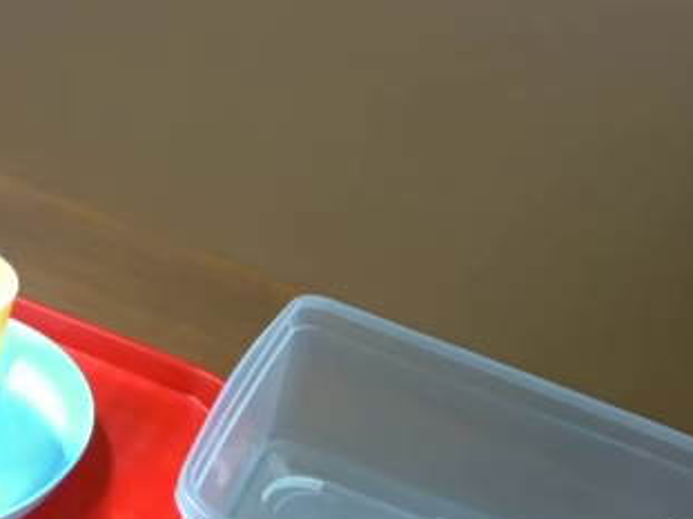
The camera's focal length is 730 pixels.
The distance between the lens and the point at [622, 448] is 36.8 cm.
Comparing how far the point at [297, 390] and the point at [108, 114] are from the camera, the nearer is the point at [297, 390].
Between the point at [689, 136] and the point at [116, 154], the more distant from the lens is the point at [116, 154].
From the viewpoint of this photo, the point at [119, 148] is 62.7 cm away.
